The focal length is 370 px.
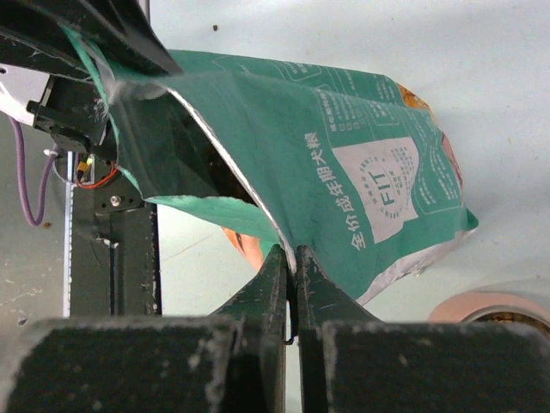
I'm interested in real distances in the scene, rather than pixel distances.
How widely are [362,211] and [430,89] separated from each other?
0.38 meters

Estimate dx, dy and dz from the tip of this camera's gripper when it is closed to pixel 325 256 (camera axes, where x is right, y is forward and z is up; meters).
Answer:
(0.014, 0.001, -0.002)

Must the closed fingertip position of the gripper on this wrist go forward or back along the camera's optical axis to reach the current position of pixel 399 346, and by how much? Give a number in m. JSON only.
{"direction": "back", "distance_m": 0.117}

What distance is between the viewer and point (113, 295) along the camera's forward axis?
0.49 m

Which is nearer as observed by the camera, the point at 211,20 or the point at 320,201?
the point at 320,201

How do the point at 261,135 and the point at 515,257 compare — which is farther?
the point at 515,257

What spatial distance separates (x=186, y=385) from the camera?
1.23 inches

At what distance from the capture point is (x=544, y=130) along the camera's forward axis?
1.463 feet

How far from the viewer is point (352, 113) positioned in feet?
0.66

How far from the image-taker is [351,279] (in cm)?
15.8

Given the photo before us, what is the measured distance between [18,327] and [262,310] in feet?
1.82

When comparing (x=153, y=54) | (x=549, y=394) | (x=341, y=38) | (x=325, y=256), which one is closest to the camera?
(x=549, y=394)

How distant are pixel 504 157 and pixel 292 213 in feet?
1.37

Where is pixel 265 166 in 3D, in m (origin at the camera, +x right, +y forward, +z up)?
(-0.003, 0.144, 0.015)

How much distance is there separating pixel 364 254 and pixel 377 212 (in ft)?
0.09

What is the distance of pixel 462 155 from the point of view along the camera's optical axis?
45.7cm

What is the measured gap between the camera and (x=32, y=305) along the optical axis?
50.8 centimetres

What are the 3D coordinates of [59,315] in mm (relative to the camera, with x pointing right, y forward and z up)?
(-283, 498, -143)

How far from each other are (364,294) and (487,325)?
134 mm

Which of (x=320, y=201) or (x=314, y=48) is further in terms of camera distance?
(x=314, y=48)

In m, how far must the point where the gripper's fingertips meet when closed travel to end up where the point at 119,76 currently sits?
0.11

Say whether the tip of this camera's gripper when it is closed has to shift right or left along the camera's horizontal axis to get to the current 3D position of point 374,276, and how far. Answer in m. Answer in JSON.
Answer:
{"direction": "right", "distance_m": 0.040}

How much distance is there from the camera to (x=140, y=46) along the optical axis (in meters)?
0.18

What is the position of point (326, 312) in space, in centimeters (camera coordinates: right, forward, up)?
(1.1, 8.1, -2.3)

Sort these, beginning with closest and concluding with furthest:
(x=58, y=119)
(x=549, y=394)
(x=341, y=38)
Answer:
1. (x=549, y=394)
2. (x=58, y=119)
3. (x=341, y=38)

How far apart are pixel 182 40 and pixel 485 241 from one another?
514mm

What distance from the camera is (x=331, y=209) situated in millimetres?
164
